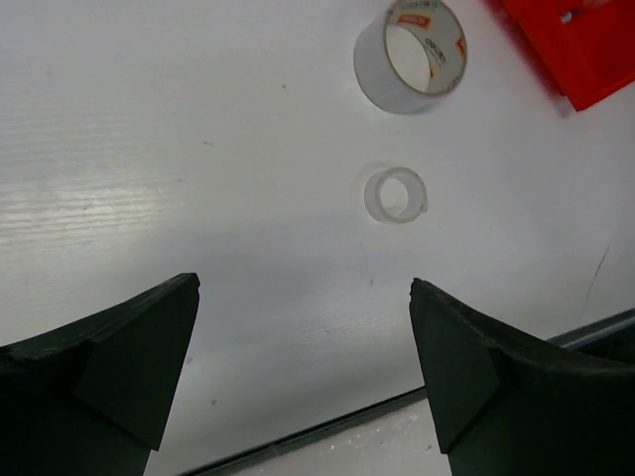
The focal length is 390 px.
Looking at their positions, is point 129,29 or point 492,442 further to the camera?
point 129,29

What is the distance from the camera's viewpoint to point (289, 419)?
31.5 centimetres

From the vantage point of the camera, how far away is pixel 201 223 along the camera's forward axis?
0.938ft

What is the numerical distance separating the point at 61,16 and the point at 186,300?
23.4 centimetres

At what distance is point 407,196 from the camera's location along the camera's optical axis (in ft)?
1.109

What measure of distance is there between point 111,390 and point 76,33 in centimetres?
26.2

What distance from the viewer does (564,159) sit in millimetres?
434

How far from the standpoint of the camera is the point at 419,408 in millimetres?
359

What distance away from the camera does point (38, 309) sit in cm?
24.7

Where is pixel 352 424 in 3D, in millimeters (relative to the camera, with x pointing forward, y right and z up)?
(334, 30, -158)

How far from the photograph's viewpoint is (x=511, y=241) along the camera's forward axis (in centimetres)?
40.5

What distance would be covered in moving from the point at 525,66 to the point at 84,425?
0.480 meters

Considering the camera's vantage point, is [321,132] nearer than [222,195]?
No

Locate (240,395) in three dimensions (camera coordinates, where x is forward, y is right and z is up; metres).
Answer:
(0.299, -0.059, -0.118)

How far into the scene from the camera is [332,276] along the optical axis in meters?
0.327

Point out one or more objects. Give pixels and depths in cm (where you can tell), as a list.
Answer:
- small clear ring [394,195]
- bare white bench [148,150]: 27.1 cm
- larger silvery tape roll [410,55]: 35.3 cm

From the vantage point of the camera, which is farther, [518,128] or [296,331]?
[518,128]

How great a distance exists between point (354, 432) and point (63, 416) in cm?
30.4
